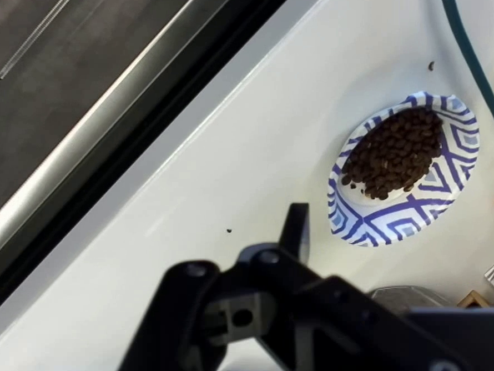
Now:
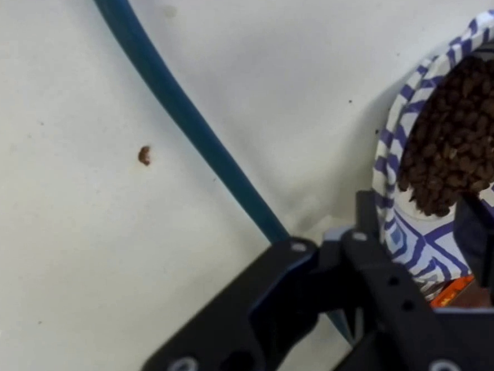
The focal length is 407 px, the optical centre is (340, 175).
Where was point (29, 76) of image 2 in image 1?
[400, 36]
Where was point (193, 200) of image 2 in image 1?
[444, 88]
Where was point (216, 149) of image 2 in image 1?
[475, 61]
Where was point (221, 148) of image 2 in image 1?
[477, 60]
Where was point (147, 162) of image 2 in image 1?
[431, 70]
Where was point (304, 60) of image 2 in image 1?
out of view
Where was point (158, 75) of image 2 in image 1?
[459, 30]
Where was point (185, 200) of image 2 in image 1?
[441, 89]
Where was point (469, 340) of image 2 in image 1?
on the gripper
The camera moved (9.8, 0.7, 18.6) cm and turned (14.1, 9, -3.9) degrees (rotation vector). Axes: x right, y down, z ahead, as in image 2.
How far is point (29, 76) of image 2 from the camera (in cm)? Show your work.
Same point in image 1: (400, 36)
Lens distortion: small
Without the rotation = (400, 36) rotated by (-14.1, -9, 3.9) degrees = (339, 144)
Disparity in x = 339 - 29 = 310 px
Pixels from centre = 339 - 340 = -1 px
Depth = (focal length · move right - pixels from centre · move ahead) / disparity = (407 · 9.8 - (-1) · 18.6) / 310 = (3988.6 - (-18.6)) / 310 = 4007.2 / 310 = 12.9 cm
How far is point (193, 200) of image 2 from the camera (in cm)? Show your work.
Same point in image 1: (444, 88)
Lens distortion: small
Without the rotation = (444, 88) rotated by (-14.1, -9, 3.9) degrees = (378, 195)
Disparity in x = 378 - 193 = 185 px
Pixels from centre = 378 - 340 = 38 px
Depth = (focal length · move right - pixels from centre · move ahead) / disparity = (407 · 9.8 - 38 · 18.6) / 185 = (3988.6 - 706.8) / 185 = 3281.8 / 185 = 17.7 cm
